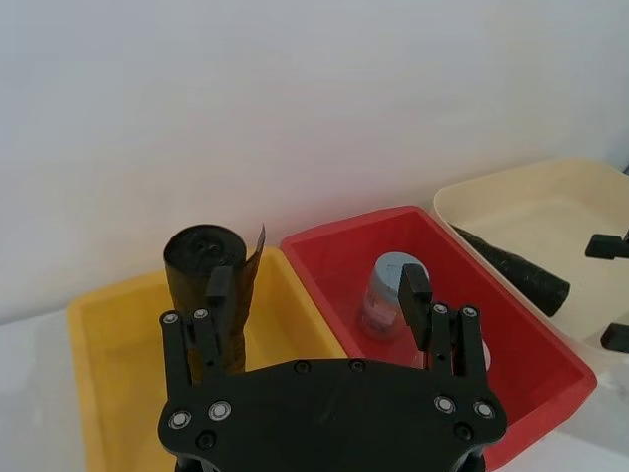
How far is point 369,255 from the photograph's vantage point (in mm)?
473

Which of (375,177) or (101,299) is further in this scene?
(375,177)

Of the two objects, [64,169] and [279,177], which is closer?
[64,169]

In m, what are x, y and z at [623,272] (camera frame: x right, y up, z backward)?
(0.436, -0.052, -0.549)

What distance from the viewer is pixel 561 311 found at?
482mm

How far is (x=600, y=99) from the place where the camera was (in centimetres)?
59.6

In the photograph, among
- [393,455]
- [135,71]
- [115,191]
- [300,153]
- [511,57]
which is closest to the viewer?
[393,455]

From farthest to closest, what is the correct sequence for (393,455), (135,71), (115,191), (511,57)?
1. (511,57)
2. (115,191)
3. (135,71)
4. (393,455)

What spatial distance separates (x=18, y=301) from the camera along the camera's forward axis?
0.354 m

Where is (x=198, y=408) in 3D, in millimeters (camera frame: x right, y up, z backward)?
(-34, -50, -113)

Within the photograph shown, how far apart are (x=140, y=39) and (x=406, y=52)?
0.241m

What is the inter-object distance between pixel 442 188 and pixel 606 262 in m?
0.265

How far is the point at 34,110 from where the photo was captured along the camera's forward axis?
259 mm

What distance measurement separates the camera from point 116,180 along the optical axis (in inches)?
12.46

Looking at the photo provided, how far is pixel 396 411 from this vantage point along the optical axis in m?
0.112

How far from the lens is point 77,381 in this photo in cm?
26.6

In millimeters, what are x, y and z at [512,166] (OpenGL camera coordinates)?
(304, 107, -600)

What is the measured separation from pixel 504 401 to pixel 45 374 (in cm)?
42.2

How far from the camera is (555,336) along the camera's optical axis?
0.354 m

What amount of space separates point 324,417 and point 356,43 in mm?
325

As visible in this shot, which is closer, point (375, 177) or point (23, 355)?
point (23, 355)

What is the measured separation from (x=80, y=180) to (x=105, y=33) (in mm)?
112

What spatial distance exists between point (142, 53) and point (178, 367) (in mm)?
222
